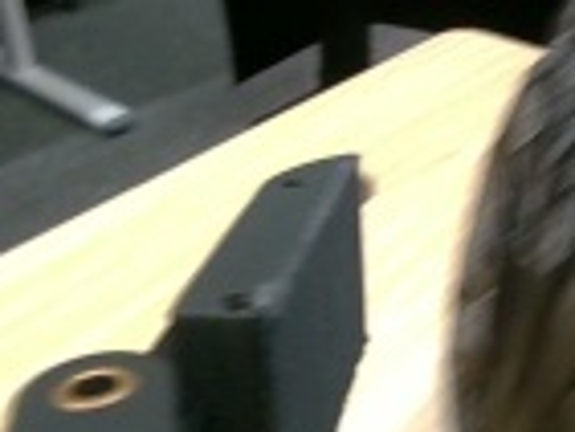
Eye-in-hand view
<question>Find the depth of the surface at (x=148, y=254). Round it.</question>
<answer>Close to 47 centimeters.</answer>
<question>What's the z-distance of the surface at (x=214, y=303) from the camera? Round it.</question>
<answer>Its depth is about 8 centimeters.</answer>
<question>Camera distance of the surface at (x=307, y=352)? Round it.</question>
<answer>The depth is 8 centimeters.</answer>
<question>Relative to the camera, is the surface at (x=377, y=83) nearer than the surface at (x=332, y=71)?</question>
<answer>yes</answer>
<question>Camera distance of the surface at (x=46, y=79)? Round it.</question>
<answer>Approximately 206 centimeters.</answer>
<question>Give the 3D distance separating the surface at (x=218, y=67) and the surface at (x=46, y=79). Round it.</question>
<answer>roughly 36 centimeters</answer>
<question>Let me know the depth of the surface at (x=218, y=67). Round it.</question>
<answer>About 217 centimeters.</answer>
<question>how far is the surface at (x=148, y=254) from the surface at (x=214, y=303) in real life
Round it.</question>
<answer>They're about 40 centimeters apart.</answer>
